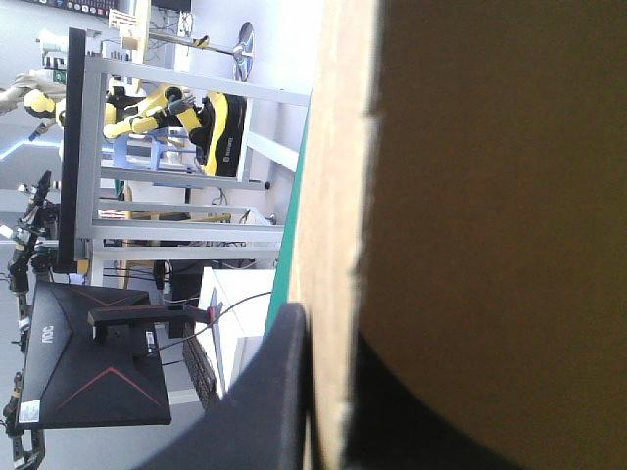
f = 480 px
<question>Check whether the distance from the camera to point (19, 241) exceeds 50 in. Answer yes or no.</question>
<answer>Yes.</answer>
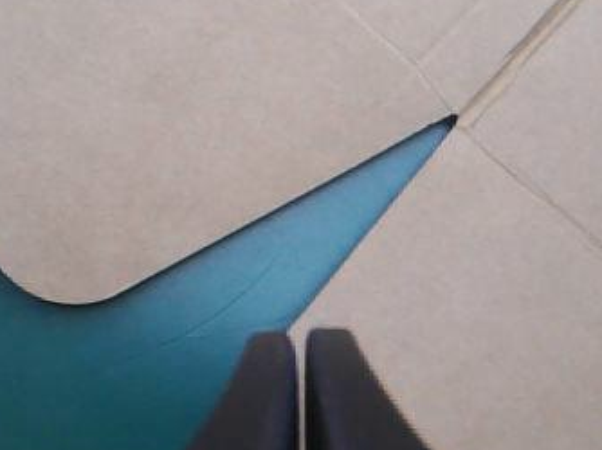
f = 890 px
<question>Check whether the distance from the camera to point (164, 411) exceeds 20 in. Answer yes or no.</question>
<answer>No.</answer>
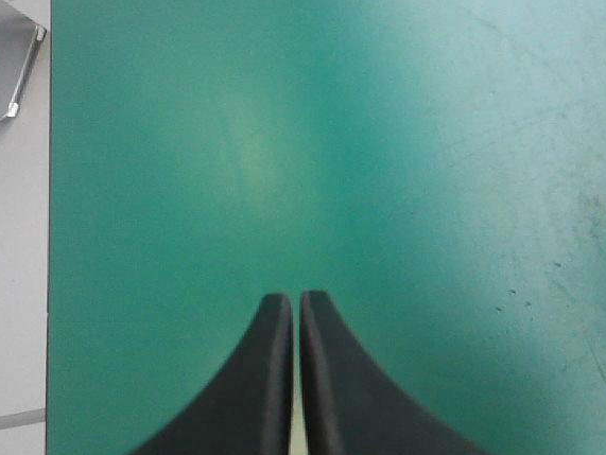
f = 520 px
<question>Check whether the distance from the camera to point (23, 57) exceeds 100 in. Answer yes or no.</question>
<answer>No.</answer>
